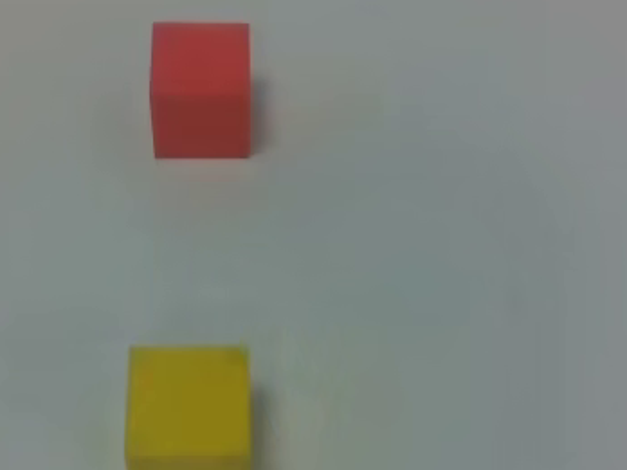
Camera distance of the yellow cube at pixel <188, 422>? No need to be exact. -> ~35 centimeters
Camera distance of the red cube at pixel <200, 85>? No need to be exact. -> ~43 centimeters
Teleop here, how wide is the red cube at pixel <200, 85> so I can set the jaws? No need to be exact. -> ~4 centimeters
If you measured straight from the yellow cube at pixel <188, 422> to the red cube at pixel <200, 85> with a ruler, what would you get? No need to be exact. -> ~15 centimeters
